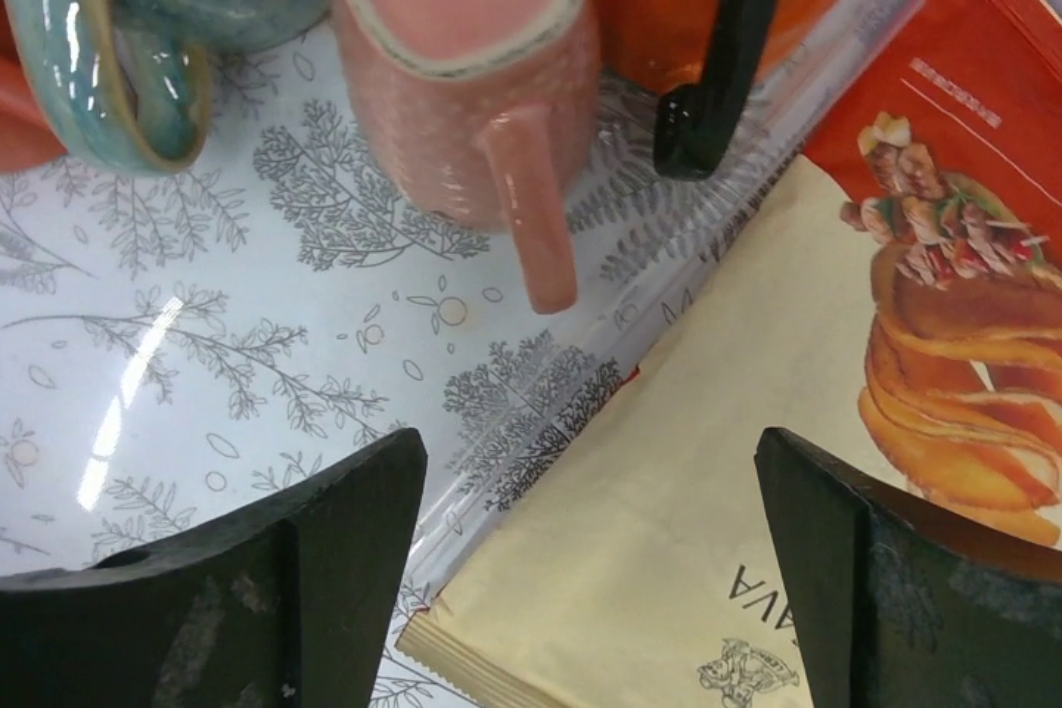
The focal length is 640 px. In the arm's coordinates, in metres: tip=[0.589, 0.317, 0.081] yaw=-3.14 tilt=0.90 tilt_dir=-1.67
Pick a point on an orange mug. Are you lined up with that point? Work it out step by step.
Orange mug: at (11, 143)
Where the gripper would land if lowered vertically: (567, 420)
Error right in the image ≈ -0.154 m
Error up in the image ≈ 0.078 m
Image right, in the arm's axes = (cos(yaw), sin(yaw)) = (cos(-3.14), sin(-3.14)) = (-1.000, -0.002)
Image up, in the arm's axes = (-sin(yaw), cos(yaw)) = (0.002, -1.000)
Move = error right × image right + error up × image up = -0.154 × (-1.000, -0.002) + 0.078 × (0.002, -1.000) = (0.154, -0.078) m
Goal = tip + move = (0.589, 0.317) + (0.154, -0.078) = (0.743, 0.239) m
Distance to move = √(0.154² + (-0.078)²) = 0.173 m
Lined up (within 0.02 m)? 0.173 ≥ 0.02, so no
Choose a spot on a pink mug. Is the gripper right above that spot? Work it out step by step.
Pink mug: at (471, 73)
Where the gripper would land if lowered vertically: (567, 420)
Error right in the image ≈ -0.025 m
Error up in the image ≈ 0.070 m
Image right, in the arm's axes = (cos(yaw), sin(yaw)) = (cos(-3.14), sin(-3.14)) = (-1.000, -0.002)
Image up, in the arm's axes = (-sin(yaw), cos(yaw)) = (0.002, -1.000)
Move = error right × image right + error up × image up = -0.025 × (-1.000, -0.002) + 0.070 × (0.002, -1.000) = (0.025, -0.070) m
Goal = tip + move = (0.589, 0.317) + (0.025, -0.070) = (0.614, 0.247) m
Distance to move = √(0.025² + (-0.070)²) = 0.074 m
Lined up (within 0.02 m)? 0.074 ≥ 0.02, so no
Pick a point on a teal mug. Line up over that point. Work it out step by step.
Teal mug: at (146, 140)
Where the gripper would land if lowered vertically: (567, 420)
Error right in the image ≈ -0.105 m
Error up in the image ≈ 0.071 m
Image right, in the arm's axes = (cos(yaw), sin(yaw)) = (cos(-3.14), sin(-3.14)) = (-1.000, -0.002)
Image up, in the arm's axes = (-sin(yaw), cos(yaw)) = (0.002, -1.000)
Move = error right × image right + error up × image up = -0.105 × (-1.000, -0.002) + 0.071 × (0.002, -1.000) = (0.105, -0.071) m
Goal = tip + move = (0.589, 0.317) + (0.105, -0.071) = (0.694, 0.246) m
Distance to move = √(0.105² + (-0.071)²) = 0.127 m
Lined up before the move (within 0.02 m)? 0.127 ≥ 0.02, so no
